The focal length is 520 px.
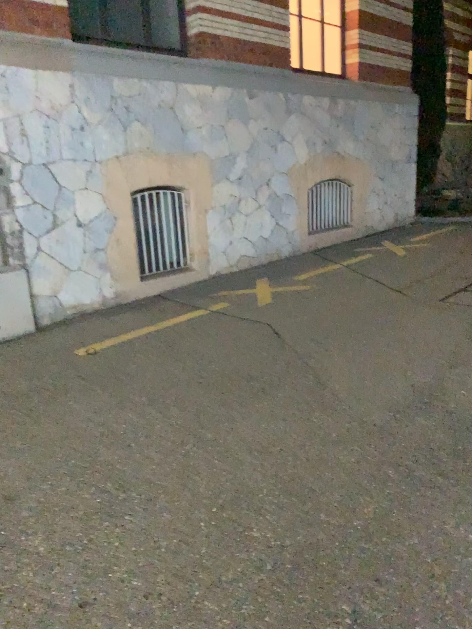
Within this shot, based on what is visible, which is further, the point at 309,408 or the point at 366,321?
the point at 366,321

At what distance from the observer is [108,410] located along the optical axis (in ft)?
11.2

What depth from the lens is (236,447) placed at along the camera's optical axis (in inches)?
113

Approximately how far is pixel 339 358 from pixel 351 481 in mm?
1564

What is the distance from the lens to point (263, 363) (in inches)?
157

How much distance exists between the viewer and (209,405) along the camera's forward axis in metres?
3.37

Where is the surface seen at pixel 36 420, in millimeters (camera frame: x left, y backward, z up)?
(1266, -3334, -720)

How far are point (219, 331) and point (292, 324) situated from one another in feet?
2.23

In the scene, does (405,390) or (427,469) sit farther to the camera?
(405,390)

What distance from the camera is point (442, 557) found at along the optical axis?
202 centimetres

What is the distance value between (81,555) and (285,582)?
2.77 ft

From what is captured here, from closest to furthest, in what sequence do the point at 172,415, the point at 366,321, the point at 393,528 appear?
the point at 393,528 → the point at 172,415 → the point at 366,321

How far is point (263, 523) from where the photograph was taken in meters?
2.27

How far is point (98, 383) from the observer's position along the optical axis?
3.85 m

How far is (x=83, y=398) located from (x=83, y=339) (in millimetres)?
1433

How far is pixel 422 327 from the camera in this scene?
14.7 ft

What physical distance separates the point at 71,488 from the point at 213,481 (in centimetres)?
71

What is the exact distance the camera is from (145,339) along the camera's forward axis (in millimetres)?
4730

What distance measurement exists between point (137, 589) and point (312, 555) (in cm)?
69

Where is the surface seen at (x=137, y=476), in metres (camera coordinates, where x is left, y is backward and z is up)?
(0.50, -2.67, -0.86)

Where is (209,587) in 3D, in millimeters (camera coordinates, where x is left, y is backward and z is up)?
(98, -1967, -1055)

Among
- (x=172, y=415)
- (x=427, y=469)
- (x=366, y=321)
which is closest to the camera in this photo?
(x=427, y=469)
